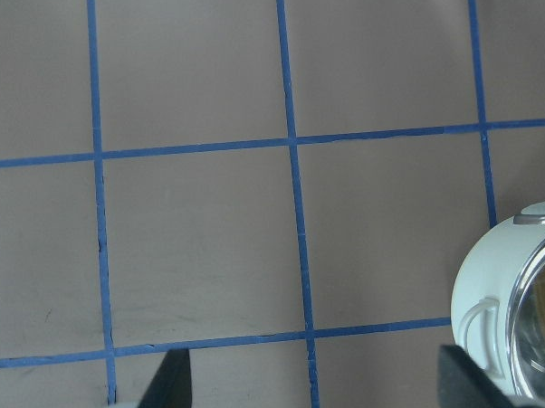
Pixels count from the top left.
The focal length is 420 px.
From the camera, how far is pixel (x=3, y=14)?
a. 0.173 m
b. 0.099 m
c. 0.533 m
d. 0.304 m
c. 0.533 m
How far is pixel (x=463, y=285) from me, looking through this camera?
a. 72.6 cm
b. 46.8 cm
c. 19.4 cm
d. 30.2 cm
b. 46.8 cm
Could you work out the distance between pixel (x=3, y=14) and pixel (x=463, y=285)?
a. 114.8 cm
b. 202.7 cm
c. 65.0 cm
c. 65.0 cm
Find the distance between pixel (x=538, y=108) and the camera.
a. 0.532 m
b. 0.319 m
a. 0.532 m
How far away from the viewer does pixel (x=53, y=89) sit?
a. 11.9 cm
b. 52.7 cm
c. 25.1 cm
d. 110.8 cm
b. 52.7 cm
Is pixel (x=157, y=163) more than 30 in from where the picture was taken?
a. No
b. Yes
a. No
